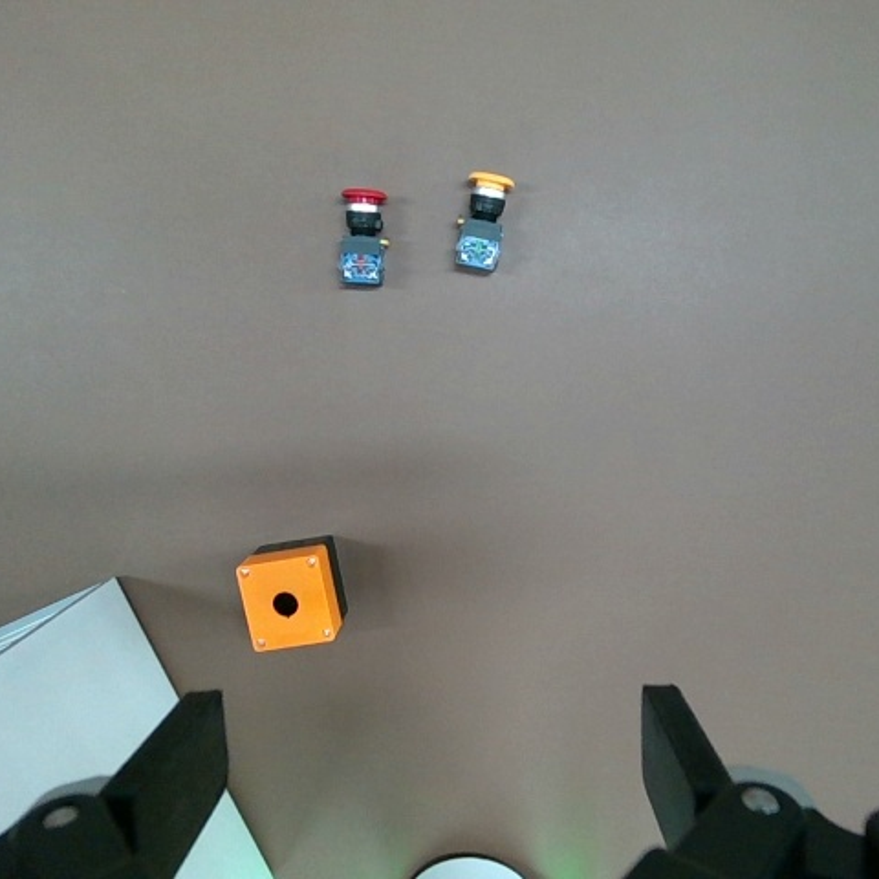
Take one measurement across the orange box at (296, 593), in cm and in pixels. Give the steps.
True size ≈ 8.6 cm
Edge pixels: (243, 603), (342, 585)
Size in the image = √((342 - 243)² + (603 - 585)²) = 101 px
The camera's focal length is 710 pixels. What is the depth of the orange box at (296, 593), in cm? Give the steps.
Depth = focal length × true size / size in the image = 710 × 8.6 / 101 = 60.5 cm
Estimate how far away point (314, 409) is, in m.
0.64
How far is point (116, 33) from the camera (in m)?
0.59
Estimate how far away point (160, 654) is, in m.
0.68
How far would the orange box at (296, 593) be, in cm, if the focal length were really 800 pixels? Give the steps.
Depth = focal length × true size / size in the image = 800 × 8.6 / 101 = 68.1 cm
